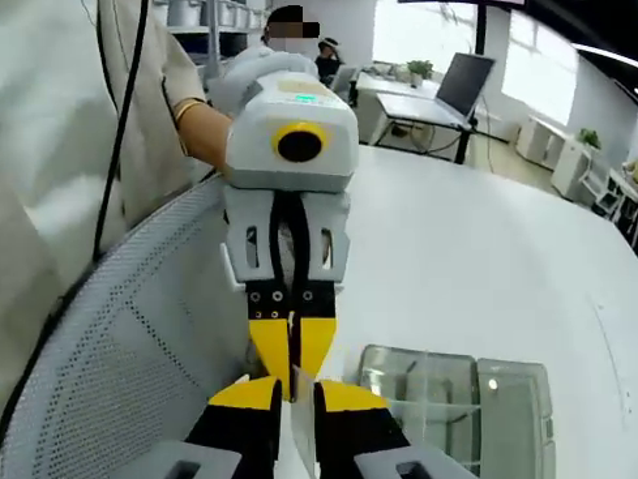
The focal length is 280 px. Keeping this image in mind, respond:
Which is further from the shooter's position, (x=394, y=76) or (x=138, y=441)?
(x=394, y=76)

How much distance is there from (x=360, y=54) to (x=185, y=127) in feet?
14.853

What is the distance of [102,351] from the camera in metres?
0.137

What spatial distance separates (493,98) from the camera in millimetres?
3406

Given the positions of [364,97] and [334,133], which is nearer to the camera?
[334,133]

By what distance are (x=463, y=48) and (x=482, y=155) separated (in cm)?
188.4

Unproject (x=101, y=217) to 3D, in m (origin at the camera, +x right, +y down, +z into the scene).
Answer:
(-0.153, -0.019, 0.151)

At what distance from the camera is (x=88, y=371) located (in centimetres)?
12.1

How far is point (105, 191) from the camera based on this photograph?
15.2 cm

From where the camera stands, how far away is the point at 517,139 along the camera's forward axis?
3.578m

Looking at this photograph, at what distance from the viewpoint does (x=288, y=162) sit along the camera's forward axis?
0.478ft

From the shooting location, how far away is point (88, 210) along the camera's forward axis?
0.460ft

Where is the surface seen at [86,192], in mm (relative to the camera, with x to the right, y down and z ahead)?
(-156, -36, 137)

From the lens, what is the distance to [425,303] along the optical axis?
0.328 metres

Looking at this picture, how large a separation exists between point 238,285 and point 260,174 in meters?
0.064

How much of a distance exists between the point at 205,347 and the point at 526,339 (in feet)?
1.290

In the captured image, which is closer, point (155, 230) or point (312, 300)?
point (312, 300)

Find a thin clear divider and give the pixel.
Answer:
(304, 431)
